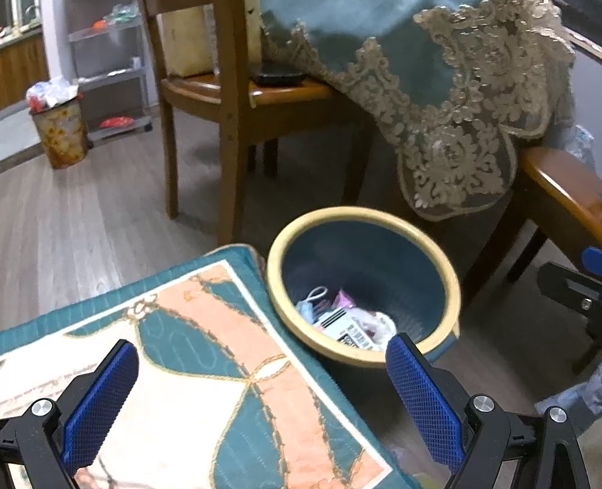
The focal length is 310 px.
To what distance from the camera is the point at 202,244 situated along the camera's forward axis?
0.770 m

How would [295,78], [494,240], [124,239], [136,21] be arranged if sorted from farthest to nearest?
[136,21], [124,239], [494,240], [295,78]

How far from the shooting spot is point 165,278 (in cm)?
37.7

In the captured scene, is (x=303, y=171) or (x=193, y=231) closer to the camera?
(x=193, y=231)

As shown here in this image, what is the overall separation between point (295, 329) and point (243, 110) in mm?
319

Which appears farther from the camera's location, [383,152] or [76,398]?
[383,152]

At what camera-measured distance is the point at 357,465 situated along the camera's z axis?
0.237 meters

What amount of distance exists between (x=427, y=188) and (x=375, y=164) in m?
0.807

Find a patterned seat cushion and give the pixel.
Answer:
(213, 414)

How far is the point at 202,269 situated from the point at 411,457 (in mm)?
483

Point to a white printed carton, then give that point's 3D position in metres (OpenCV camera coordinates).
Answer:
[350,330], at (0.081, 0.135, 0.475)

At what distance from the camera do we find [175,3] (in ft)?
1.205

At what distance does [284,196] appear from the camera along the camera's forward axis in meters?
0.968

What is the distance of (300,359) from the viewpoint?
32.0cm

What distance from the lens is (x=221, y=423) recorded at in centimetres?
25.8

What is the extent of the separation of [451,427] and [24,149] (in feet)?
6.731

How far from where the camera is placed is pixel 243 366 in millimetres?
308

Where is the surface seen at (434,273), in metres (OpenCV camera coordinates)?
(0.199, 0.041, 0.428)

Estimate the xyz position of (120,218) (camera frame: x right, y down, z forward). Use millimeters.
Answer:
(-539, -84, 814)
